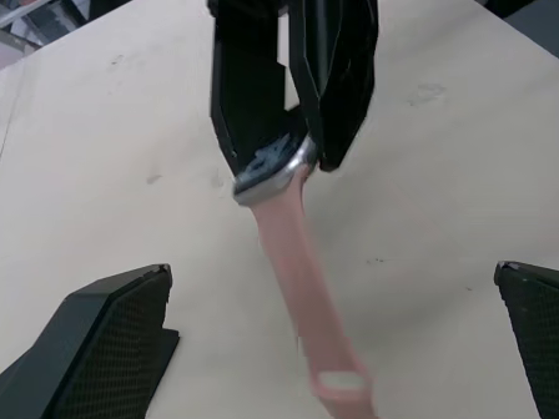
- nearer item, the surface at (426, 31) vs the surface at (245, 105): the surface at (245, 105)
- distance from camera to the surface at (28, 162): 43.4cm
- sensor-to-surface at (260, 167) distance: 15.3cm
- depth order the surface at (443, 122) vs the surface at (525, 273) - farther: the surface at (443, 122)
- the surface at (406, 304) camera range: 20.2cm
